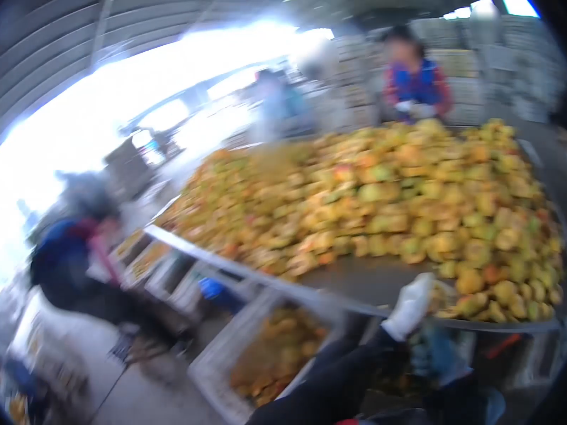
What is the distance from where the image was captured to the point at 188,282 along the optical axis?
41.85 inches

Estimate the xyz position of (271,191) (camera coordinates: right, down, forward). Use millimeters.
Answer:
(-55, -96, 974)

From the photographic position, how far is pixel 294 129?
71.16 inches

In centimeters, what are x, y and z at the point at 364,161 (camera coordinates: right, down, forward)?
(25.2, -15.8, 63.0)

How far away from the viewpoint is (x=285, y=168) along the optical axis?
40.87 inches

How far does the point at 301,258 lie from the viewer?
2.173ft

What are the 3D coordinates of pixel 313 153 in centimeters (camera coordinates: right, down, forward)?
(16.5, -31.4, 113.1)

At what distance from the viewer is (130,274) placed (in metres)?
1.299

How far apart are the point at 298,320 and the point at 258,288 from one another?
0.220 m

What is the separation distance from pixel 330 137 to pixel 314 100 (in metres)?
1.058

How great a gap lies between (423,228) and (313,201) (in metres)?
0.394

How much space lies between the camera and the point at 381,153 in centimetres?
60.7

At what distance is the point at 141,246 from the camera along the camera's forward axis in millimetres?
1624

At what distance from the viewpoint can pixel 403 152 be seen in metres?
0.565

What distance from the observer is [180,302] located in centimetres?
107.7
